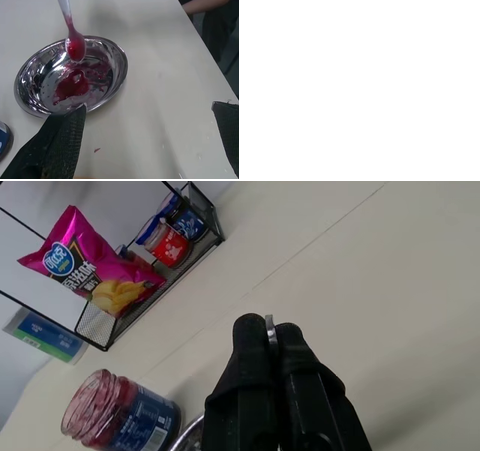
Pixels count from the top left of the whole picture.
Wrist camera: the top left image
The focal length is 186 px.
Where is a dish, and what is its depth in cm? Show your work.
Location: (112, 56)
Opposite edges: (14, 82), (127, 69)
Apparent size = sqrt((127 - 14)^2 + (82 - 69)^2) = 114 px
True size ≈ 13.7 cm
Distance from the camera = focal length * true size / apparent size = 186 * 13.7 / 114 = 22.4 cm
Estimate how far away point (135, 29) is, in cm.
30.8
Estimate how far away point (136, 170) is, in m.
0.17
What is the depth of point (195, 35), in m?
0.29
